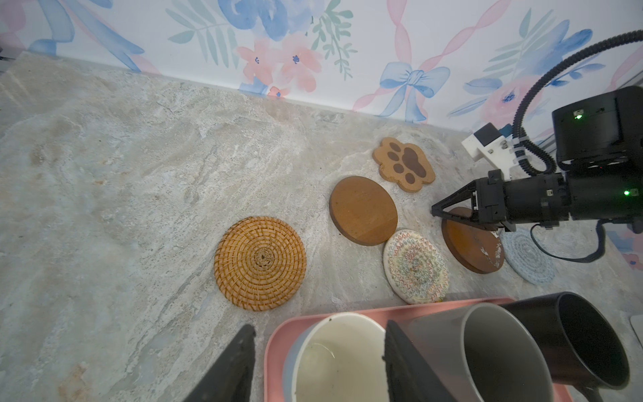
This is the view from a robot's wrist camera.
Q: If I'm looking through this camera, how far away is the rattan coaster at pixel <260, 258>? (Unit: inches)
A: 10.6 in
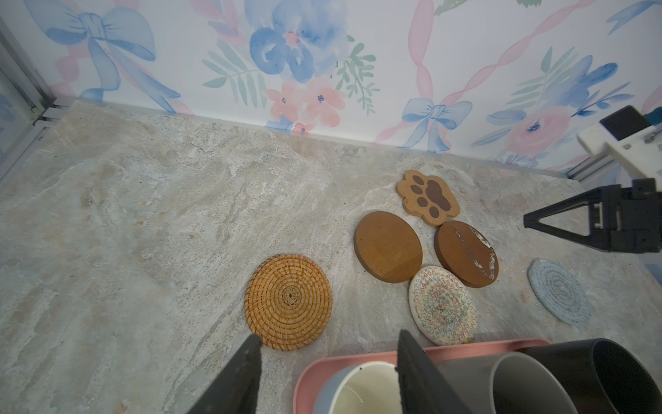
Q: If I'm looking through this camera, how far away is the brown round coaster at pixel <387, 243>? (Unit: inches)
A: 14.0 in
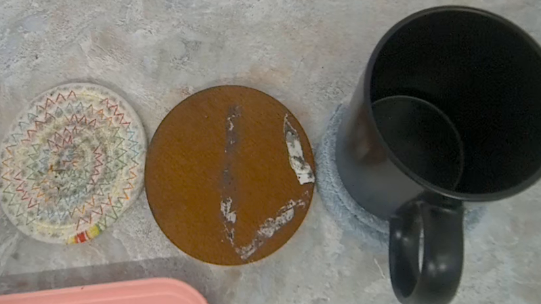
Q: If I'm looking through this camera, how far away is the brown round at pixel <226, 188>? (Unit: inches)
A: 10.9 in
